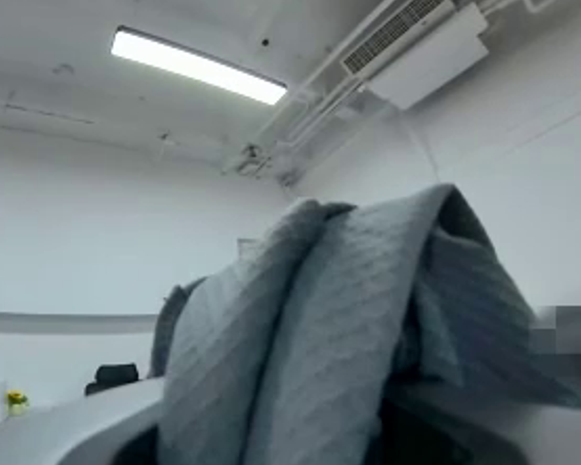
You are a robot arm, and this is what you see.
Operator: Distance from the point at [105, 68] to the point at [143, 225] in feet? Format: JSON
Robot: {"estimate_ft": 4.6}
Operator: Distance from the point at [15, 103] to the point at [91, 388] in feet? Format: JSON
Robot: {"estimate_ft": 7.6}
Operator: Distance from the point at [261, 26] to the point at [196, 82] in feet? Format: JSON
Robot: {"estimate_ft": 2.6}
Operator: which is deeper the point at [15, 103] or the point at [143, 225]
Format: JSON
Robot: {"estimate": "point at [143, 225]"}
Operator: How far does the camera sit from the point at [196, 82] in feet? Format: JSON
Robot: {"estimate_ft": 8.3}
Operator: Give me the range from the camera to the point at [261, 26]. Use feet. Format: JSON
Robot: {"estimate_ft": 6.9}
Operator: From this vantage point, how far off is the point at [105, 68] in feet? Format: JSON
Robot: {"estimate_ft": 7.0}
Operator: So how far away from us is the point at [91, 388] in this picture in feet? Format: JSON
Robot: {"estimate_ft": 6.7}
